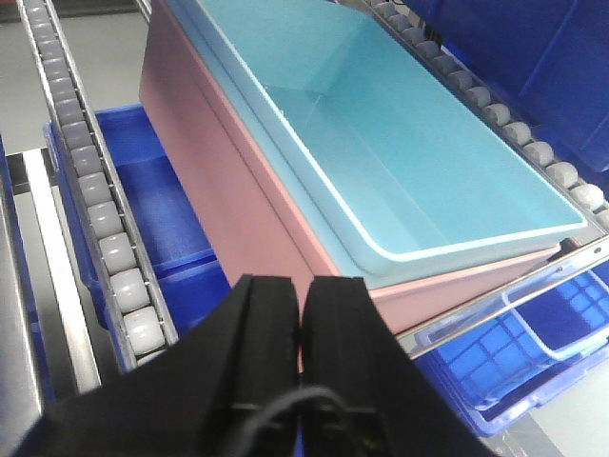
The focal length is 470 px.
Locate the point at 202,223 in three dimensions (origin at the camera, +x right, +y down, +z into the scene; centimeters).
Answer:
(-7.1, 1.4, 35.9)

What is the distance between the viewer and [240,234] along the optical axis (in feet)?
1.024

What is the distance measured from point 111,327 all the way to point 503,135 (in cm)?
47.1

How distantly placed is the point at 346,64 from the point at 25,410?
40.0 centimetres

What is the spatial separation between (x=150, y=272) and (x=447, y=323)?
237 millimetres

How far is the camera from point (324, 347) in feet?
0.275

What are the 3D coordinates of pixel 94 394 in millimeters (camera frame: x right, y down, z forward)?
(-26, 25, 62)

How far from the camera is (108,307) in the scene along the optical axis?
35.2cm

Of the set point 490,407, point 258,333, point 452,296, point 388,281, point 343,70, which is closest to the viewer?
point 258,333

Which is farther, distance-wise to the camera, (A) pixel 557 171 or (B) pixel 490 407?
(B) pixel 490 407

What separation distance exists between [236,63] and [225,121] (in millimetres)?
36

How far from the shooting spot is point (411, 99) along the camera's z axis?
1.447 feet

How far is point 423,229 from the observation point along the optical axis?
416mm

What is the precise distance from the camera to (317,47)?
46.7cm

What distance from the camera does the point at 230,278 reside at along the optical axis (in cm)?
34.0

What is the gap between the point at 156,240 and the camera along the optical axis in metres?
0.852

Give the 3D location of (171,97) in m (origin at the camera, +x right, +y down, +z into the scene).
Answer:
(-0.098, -0.086, 0.377)

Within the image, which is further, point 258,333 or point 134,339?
point 134,339

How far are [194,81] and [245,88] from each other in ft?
0.211

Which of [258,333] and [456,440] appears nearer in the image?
[456,440]

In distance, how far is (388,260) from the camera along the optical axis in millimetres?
214

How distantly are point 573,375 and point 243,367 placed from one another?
3.108ft

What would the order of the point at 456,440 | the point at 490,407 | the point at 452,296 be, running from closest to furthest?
1. the point at 456,440
2. the point at 452,296
3. the point at 490,407
